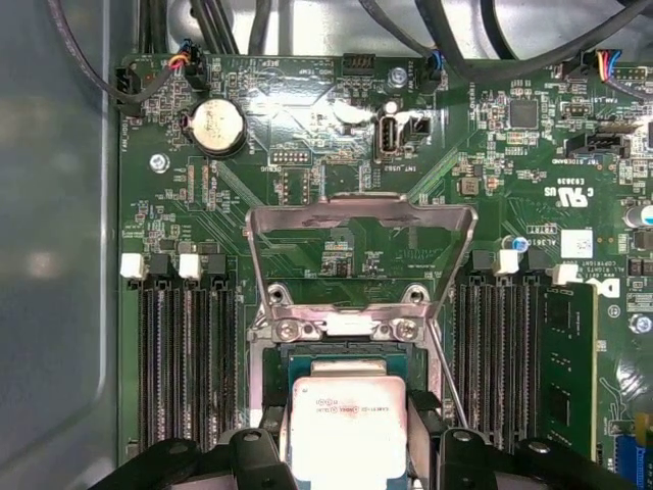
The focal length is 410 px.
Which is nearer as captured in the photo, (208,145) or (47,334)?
(47,334)

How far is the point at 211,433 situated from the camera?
0.159m

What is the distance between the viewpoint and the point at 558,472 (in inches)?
3.71

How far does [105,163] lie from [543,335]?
0.596 ft

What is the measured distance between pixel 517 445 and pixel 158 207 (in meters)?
0.146

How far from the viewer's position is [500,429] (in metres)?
0.161

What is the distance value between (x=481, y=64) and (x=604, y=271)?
0.098 meters

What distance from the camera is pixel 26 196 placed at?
0.111 m

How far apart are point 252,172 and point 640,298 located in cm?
16.7

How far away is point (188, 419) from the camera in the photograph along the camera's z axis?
15.8 centimetres

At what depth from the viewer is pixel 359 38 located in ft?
0.572

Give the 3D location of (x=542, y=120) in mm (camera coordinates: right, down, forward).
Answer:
(89, -53, 164)

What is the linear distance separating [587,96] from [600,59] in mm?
21

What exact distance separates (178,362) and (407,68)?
14.8 centimetres

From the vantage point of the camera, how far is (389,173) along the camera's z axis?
162 millimetres

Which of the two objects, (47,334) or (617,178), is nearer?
(47,334)

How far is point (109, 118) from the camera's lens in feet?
0.506

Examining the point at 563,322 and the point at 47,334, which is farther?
the point at 563,322

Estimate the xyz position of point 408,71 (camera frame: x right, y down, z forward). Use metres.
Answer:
(0.034, -0.072, 0.162)

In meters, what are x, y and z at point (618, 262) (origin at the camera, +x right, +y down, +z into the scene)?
(0.121, 0.005, 0.164)

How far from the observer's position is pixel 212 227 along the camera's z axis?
0.160m
